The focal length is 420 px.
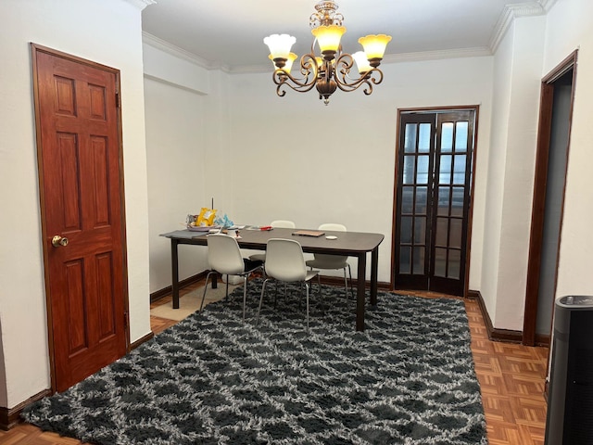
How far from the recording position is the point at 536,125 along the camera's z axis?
3227 millimetres

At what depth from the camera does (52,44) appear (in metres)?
2.43

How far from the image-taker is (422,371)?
2.91 meters

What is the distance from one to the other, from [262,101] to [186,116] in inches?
38.1

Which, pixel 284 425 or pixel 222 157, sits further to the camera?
pixel 222 157

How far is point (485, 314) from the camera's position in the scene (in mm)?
3977

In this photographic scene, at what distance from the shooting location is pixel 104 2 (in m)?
2.76

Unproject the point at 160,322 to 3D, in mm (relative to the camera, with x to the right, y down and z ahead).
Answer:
(-1269, 931, 3889)

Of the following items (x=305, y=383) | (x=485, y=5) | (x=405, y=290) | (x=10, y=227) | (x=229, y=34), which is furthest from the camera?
(x=405, y=290)

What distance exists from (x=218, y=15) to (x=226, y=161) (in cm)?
221

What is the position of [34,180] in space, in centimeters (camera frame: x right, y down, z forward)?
(-149, -24, 236)

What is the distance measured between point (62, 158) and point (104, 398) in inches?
58.4

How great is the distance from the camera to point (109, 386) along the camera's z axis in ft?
8.84

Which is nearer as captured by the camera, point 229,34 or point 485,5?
point 485,5

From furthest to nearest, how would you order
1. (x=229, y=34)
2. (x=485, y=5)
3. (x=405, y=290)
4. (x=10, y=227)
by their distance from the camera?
(x=405, y=290)
(x=229, y=34)
(x=485, y=5)
(x=10, y=227)

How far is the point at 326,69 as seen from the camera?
296 cm

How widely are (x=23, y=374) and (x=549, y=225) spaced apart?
3780 mm

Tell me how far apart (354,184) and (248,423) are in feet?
10.7

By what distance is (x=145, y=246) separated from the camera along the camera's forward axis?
327 centimetres

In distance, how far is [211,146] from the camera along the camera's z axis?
17.5ft

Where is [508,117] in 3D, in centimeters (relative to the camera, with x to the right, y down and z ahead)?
(169, -84, 332)

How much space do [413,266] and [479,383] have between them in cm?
225

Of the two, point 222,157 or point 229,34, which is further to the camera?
point 222,157
